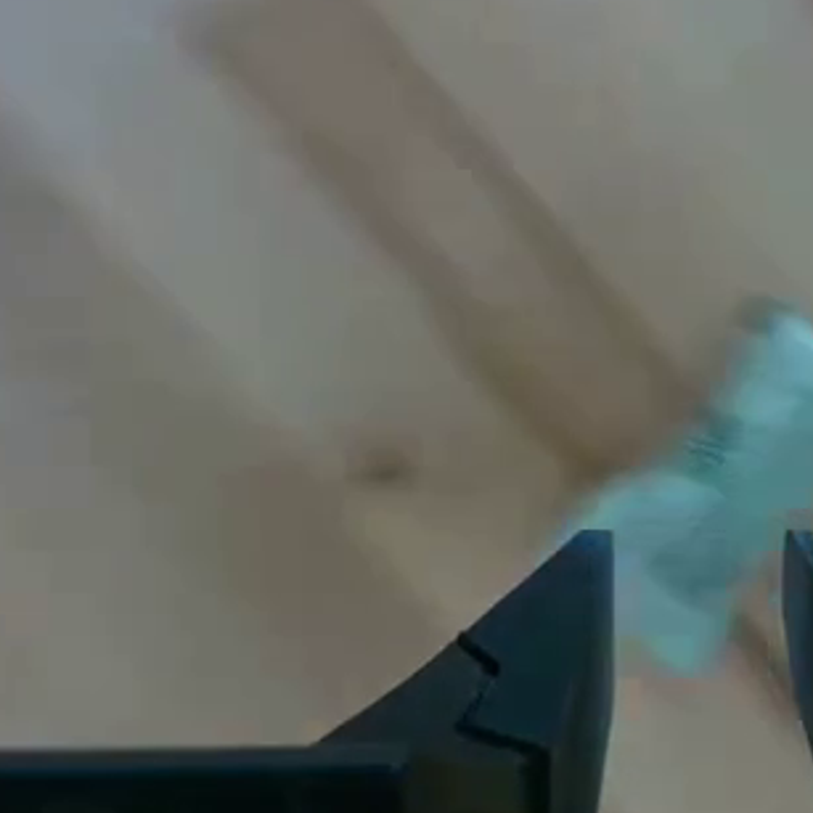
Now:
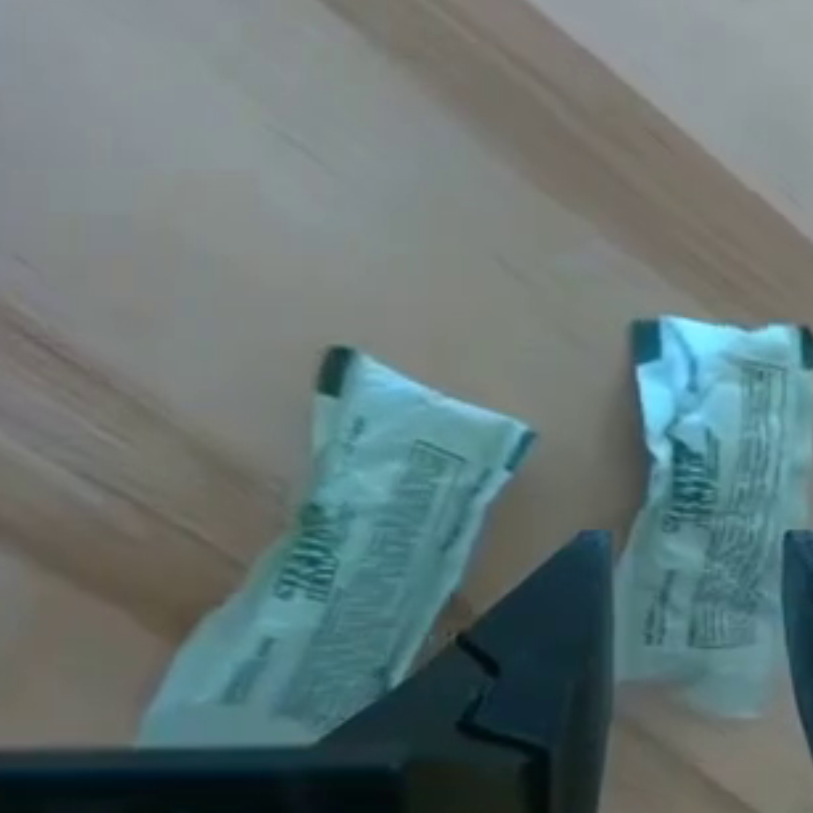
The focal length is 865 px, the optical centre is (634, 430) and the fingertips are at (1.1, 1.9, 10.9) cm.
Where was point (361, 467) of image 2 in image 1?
[769, 396]
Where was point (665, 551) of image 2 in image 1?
out of view
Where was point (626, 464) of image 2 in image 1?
out of view
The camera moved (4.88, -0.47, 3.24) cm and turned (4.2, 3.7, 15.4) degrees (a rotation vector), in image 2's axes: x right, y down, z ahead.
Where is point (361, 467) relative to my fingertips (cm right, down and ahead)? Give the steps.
In image 1: (769, 396)
Lens distortion: small
With the camera's turn undone = (769, 396) rotated by (-4.2, -3.7, -15.4) degrees = (707, 432)
Shift in x = 707 - 361 = 346 px
Pixels from centre = 707 - 634 = 73 px
Depth = (focal length · move right - pixels from centre · move ahead) / shift = (865 · 4.88 - 73 · 3.24) / 346 = (4221.2 - 236.52) / 346 = 3984.68 / 346 = 11.5 cm
Right of the camera = (x - centre x) · depth / focal length = (361 - 634) · 11.5 / 865 = -3.6 cm
Down from the camera = (y - centre y) · depth / focal length = (467 - 430) · 11.5 / 865 = 0.5 cm
Offset = (right, down, depth) - fingertips = (-3.6, 0.5, 11.5) - (1.1, 1.9, 10.9) = (-4.7, -1.4, 0.6) cm
Would closing now pinch that exact spot? maybe
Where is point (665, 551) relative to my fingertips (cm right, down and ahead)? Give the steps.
In image 1: out of view, so can't triangulate
Depth ≈ 12.2 cm
Right of the camera = (x - centre x) · depth / focal length = (665 - 634) · 12.2 / 865 = 0.4 cm
Down from the camera = (y - centre y) · depth / focal length = (551 - 430) · 12.2 / 865 = 1.7 cm
Offset = (right, down, depth) - fingertips = (0.4, 1.7, 12.2) - (1.1, 1.9, 10.9) = (-0.7, -0.2, 1.3) cm
Would closing now pinch that exact spot? maybe
